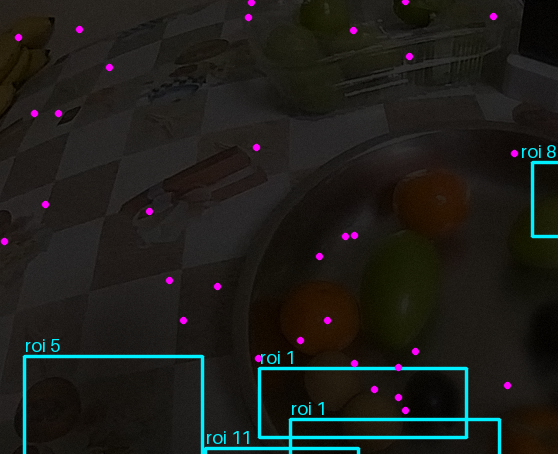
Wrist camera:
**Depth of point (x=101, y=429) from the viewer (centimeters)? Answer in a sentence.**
The distance from the camera to point (x=101, y=429) is 24.6 cm.

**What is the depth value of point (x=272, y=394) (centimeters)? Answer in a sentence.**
Point (x=272, y=394) is at a depth of 20.6 cm.

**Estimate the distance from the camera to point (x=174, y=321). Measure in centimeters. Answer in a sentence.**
The camera sees point (x=174, y=321) at a depth of 27.7 cm.

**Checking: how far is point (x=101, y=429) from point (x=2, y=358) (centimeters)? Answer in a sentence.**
Taking depth into account, point (x=101, y=429) and point (x=2, y=358) are 10.8 cm apart.

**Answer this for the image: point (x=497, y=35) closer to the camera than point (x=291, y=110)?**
yes

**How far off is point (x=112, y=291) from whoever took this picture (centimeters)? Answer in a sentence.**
The camera's distance to point (x=112, y=291) comes out to 30.4 cm.

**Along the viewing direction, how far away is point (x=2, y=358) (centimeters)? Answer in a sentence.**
From the viewpoint of this photo, point (x=2, y=358) is 30.0 cm away.

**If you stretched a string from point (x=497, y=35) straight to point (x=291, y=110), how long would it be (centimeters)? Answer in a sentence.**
The 3D distance between point (x=497, y=35) and point (x=291, y=110) comes to 15.3 cm.

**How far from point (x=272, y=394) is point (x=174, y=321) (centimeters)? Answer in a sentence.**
The estimated distance from point (x=272, y=394) to point (x=174, y=321) is 9.2 cm.

